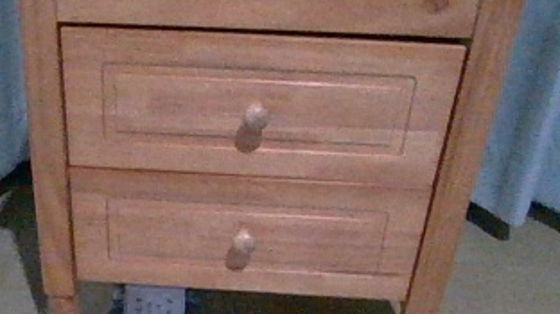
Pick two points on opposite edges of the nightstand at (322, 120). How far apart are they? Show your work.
True span ≈ 42.1 cm
Edges: (27, 102), (489, 131)
Span in the image = √((489 - 27)² + (131 - 102)²) = 463 px
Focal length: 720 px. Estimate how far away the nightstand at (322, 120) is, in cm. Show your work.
Distance from the camera = focal length · true span / span in the image = 720 · 42.1 / 463 = 65.5 cm
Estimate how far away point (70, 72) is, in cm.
64.3
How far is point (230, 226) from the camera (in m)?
0.732
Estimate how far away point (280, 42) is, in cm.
61.7
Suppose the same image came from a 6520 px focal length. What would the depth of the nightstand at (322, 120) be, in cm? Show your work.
Distance from the camera = focal length · true span / span in the image = 6520 · 42.1 / 463 = 592.9 cm
